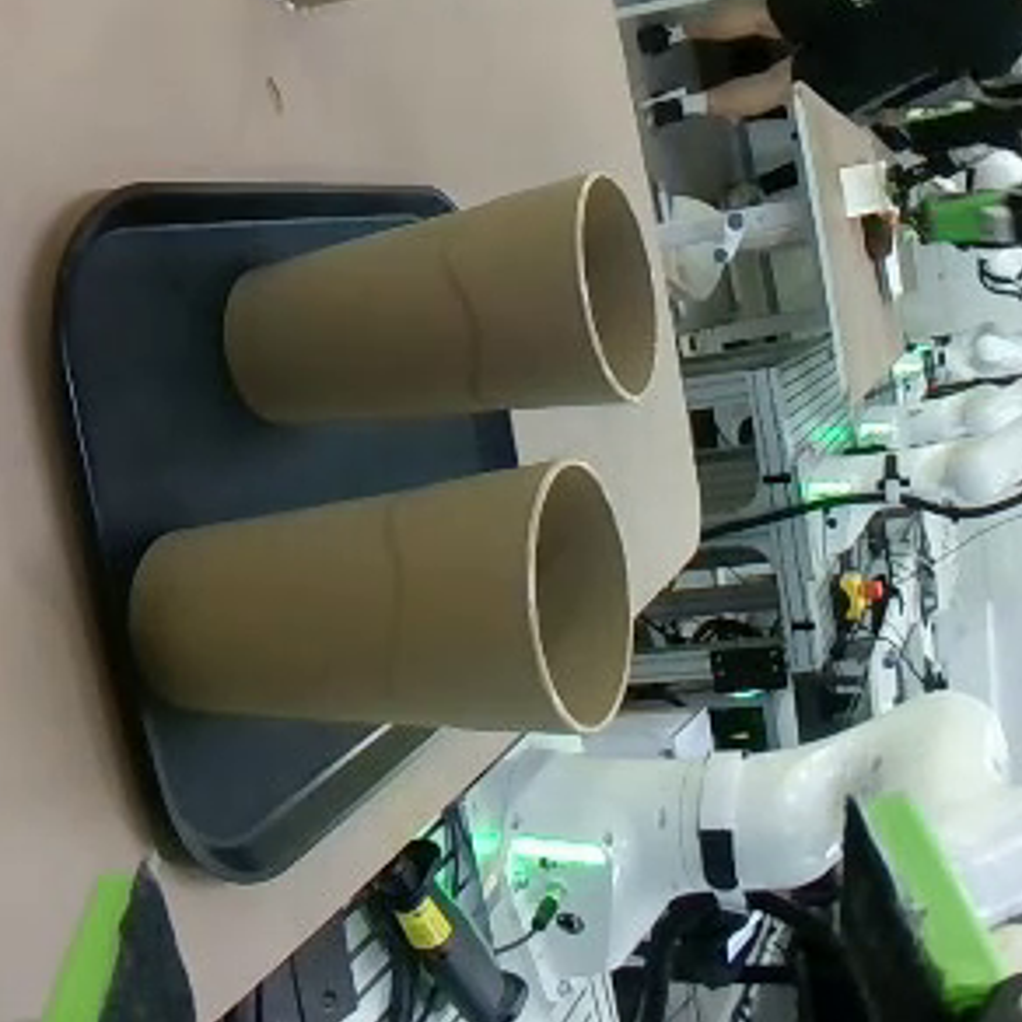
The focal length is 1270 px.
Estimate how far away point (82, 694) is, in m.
0.406
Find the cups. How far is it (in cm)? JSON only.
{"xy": [446, 295], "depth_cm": 44.5}
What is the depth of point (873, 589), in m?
3.865
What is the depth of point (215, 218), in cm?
49.7
